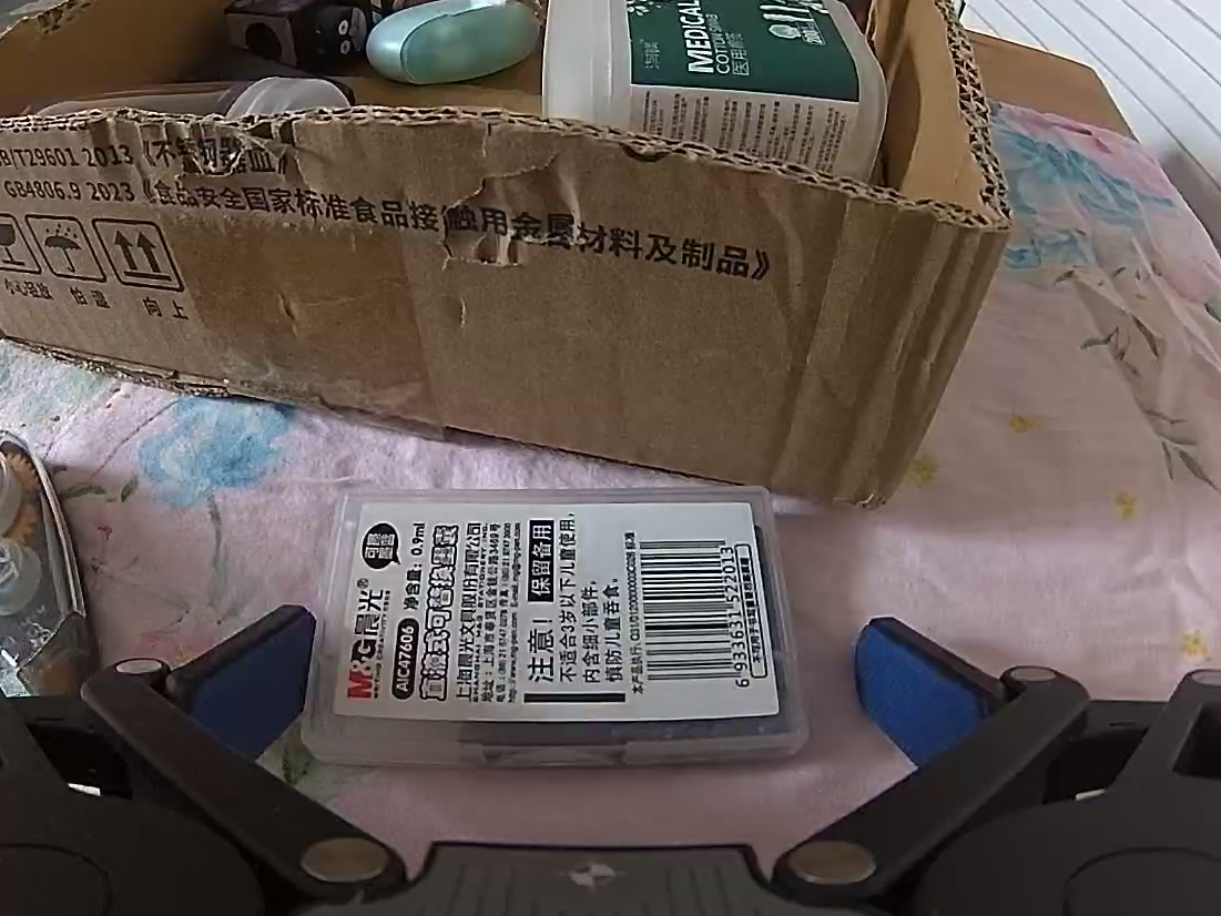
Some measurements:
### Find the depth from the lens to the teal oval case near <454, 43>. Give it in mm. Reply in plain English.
The teal oval case near <454, 43> appears at a camera distance of 239mm.

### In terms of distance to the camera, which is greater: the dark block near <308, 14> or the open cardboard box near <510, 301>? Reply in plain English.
Given the dark block near <308, 14> and the open cardboard box near <510, 301>, the farther one from the lens is the dark block.

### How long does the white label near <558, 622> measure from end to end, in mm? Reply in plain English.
The longest side of the white label near <558, 622> is approximately 80mm.

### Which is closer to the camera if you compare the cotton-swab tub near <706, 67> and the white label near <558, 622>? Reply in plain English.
Looking at the cotton-swab tub near <706, 67> and the white label near <558, 622>, the camera sits closer to the white label.

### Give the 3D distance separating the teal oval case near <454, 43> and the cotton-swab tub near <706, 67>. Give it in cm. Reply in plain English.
A straight line from the teal oval case near <454, 43> to the cotton-swab tub near <706, 67> would be 10.2cm long.

